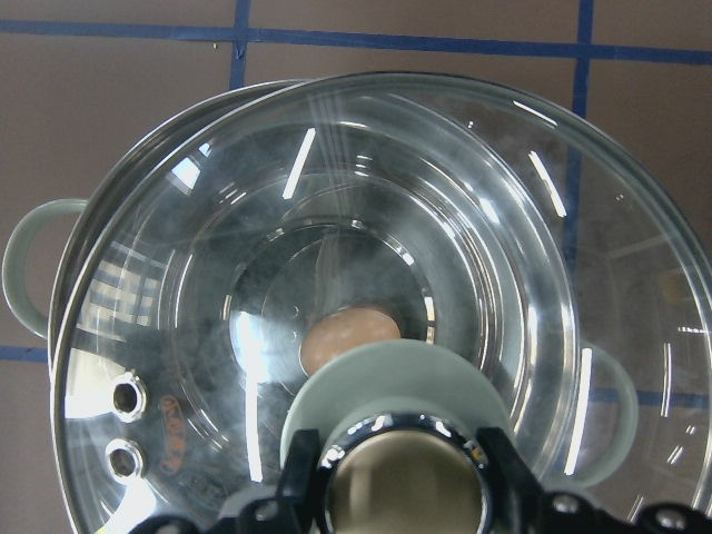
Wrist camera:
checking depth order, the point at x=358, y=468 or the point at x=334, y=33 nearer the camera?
The point at x=358, y=468.
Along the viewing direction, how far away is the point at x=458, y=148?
0.193 m.
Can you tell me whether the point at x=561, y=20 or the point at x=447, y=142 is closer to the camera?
The point at x=447, y=142.
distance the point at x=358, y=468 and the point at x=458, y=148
0.122 m.
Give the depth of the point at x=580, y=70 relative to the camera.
0.356 m.
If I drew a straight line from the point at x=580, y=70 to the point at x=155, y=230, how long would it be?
0.305 m.
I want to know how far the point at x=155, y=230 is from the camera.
0.197 m.
